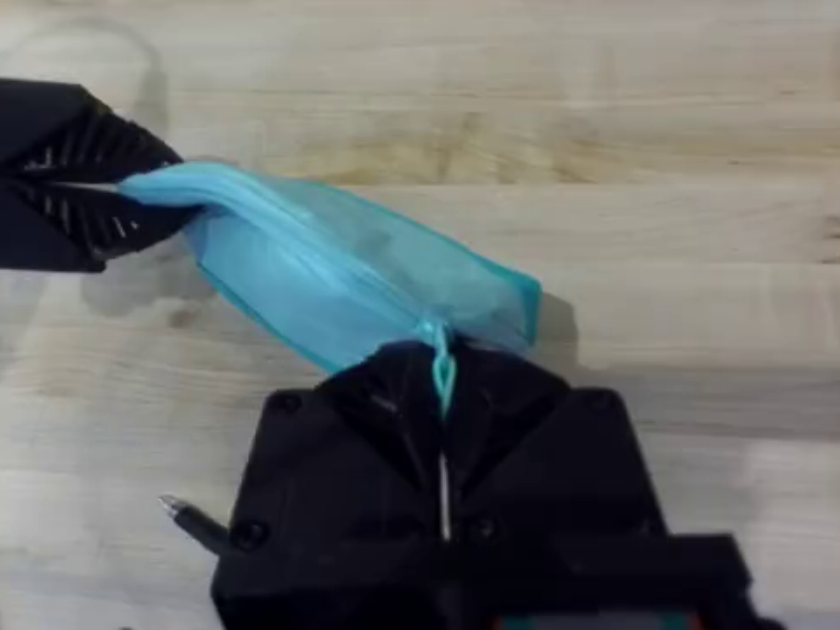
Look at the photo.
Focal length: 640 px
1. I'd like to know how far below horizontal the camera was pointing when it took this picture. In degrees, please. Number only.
75
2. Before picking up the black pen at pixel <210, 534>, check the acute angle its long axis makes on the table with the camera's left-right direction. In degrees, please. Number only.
30
